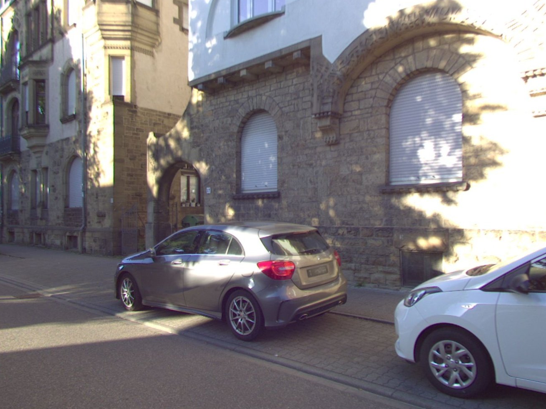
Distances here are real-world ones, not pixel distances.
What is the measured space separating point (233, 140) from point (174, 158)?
8.32 feet

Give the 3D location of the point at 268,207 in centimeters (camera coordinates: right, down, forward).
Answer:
(-11, 6, 993)

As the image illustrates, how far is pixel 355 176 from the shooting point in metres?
8.33

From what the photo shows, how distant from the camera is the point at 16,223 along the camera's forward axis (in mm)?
21424

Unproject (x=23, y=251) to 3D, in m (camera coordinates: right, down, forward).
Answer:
(-10.54, 1.93, 17.50)

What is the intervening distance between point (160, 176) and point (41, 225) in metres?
9.71

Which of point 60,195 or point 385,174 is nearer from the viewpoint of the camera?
point 385,174

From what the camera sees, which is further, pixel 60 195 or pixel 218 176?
pixel 60 195

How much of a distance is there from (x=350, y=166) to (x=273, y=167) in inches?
89.3

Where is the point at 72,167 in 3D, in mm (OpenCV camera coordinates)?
(-8416, -1497, 17472)

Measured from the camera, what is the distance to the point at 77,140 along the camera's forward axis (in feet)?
55.0

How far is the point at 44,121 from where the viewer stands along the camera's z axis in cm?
2107

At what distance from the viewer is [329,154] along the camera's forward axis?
8.79 meters

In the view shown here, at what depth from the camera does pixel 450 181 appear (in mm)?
7061

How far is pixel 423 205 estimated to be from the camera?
746cm

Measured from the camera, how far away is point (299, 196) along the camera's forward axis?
930 centimetres

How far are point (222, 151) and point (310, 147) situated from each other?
9.47 ft

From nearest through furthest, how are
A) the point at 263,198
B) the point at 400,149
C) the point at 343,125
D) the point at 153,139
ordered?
the point at 400,149 → the point at 343,125 → the point at 263,198 → the point at 153,139

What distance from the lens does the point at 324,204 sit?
8.84m

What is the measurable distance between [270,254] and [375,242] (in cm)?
356

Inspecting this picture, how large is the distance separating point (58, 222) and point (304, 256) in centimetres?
1605

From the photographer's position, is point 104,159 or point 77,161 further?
point 77,161

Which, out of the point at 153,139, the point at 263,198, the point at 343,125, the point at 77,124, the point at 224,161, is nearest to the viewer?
the point at 343,125
